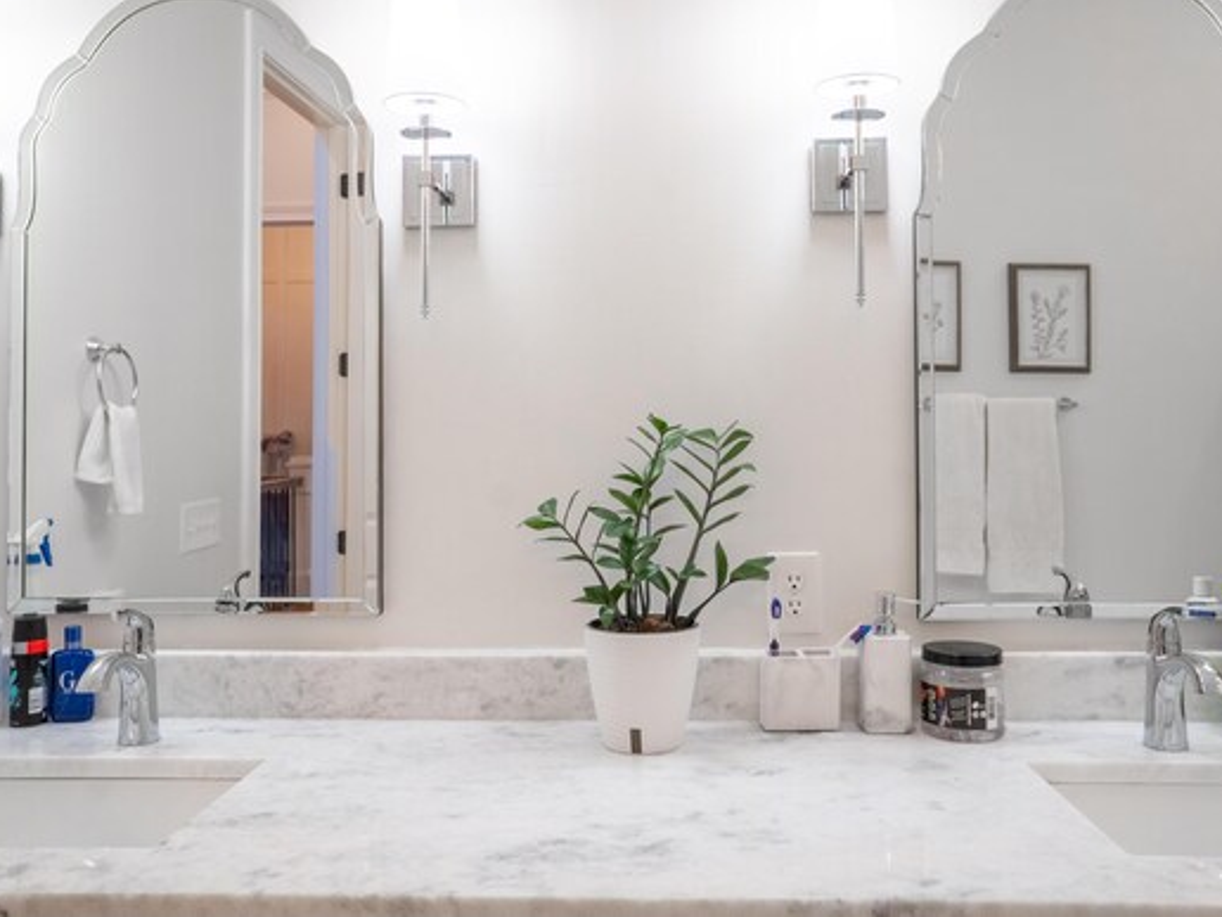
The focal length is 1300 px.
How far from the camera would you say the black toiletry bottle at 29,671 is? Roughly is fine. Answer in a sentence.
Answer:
The distance between the lens and the black toiletry bottle at 29,671 is 6 feet.
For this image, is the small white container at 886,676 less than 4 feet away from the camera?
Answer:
no
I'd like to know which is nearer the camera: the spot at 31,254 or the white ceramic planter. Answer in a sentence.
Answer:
When the spot at 31,254 and the white ceramic planter are compared by distance to the camera, the closer is the white ceramic planter.
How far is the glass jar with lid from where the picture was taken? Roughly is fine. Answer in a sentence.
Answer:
The distance from the camera to the glass jar with lid is 5 feet.
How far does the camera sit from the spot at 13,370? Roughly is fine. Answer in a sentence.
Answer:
From the viewpoint of this photo, the spot at 13,370 is 6 feet away.
